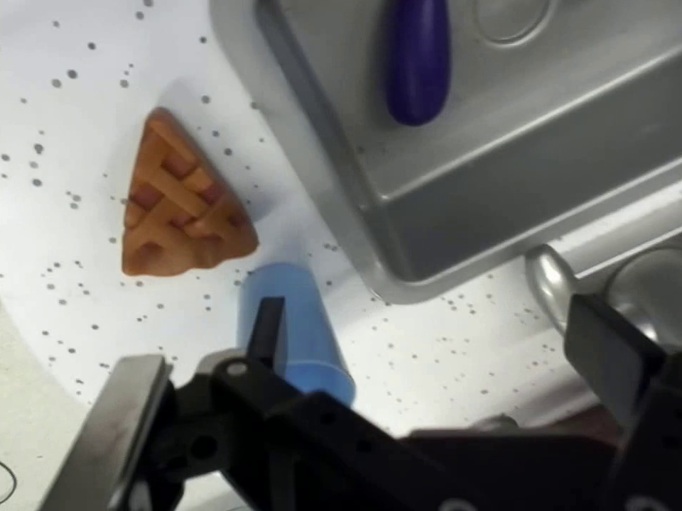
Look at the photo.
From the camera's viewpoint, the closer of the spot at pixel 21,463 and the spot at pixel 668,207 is the spot at pixel 668,207.
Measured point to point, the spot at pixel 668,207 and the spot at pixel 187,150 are 242 millimetres apart.
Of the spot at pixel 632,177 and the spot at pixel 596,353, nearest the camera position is the spot at pixel 596,353.
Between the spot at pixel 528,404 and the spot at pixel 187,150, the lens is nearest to the spot at pixel 187,150.
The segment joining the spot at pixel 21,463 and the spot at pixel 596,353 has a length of 1537 millimetres.
